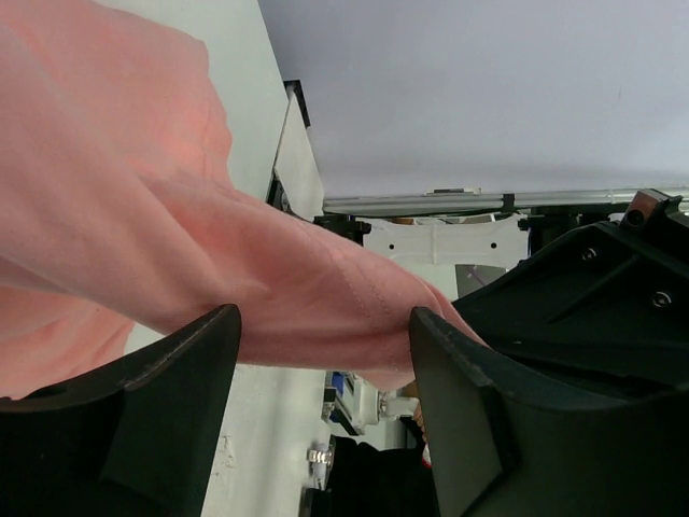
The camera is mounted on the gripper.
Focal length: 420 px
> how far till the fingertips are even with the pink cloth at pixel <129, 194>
2.2 centimetres from the fingertips.
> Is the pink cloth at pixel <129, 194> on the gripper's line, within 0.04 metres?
No
